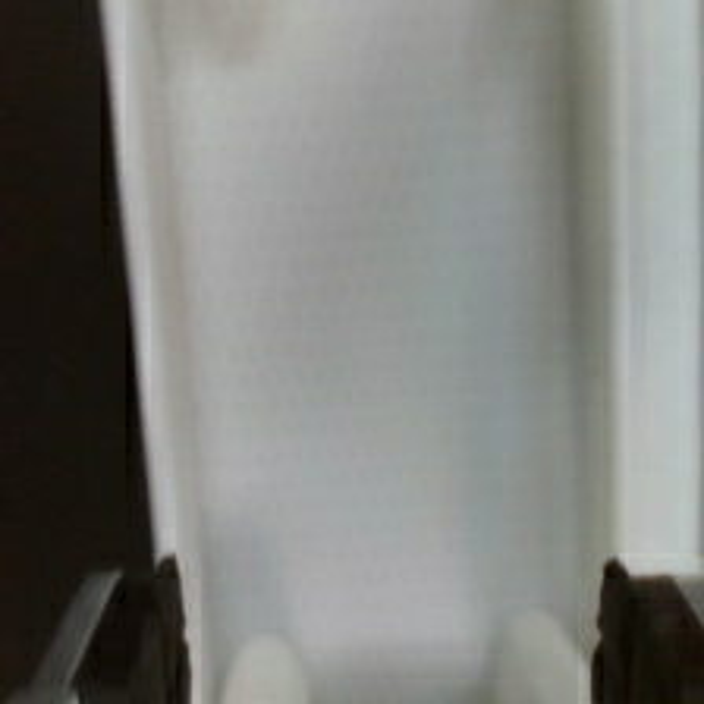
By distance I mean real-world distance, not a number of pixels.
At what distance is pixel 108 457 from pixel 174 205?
57mm

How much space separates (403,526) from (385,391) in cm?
3.0

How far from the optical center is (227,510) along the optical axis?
7.17 inches

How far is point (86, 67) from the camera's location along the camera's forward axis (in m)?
0.167

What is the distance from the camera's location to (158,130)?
0.553 ft

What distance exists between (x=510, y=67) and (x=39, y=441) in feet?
0.600

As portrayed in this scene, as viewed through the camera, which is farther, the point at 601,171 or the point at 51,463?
the point at 51,463

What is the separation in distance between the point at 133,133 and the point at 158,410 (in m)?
0.054

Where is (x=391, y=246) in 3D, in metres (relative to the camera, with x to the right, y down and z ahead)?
(0.012, -0.020, 0.176)

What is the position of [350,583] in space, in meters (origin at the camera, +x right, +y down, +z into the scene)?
(-0.002, 0.050, 0.186)

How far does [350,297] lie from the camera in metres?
0.177

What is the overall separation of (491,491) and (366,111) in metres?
0.090

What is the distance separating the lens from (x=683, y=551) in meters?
0.161

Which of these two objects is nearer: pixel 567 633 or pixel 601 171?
pixel 601 171

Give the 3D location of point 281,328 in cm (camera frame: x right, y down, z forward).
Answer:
(-2.7, -0.4, 17.7)

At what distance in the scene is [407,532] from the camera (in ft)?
0.608

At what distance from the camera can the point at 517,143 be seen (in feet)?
0.571

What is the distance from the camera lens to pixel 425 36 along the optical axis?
17.0 cm

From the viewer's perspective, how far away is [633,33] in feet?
0.487

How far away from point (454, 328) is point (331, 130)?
0.193ft

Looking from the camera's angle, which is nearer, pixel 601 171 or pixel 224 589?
pixel 601 171
